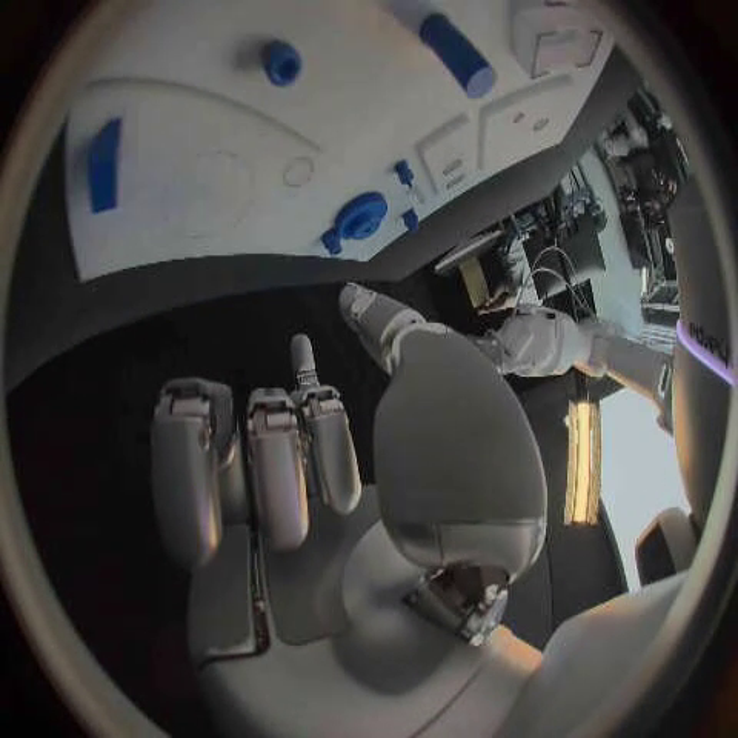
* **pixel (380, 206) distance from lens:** 0.190 m
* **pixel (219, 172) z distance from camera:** 0.082 m
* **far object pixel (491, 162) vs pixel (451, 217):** Pixel (451, 217)
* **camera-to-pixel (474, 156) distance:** 0.165 m
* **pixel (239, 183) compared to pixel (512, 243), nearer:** Pixel (239, 183)
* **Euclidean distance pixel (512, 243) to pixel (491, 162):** 1.422 m
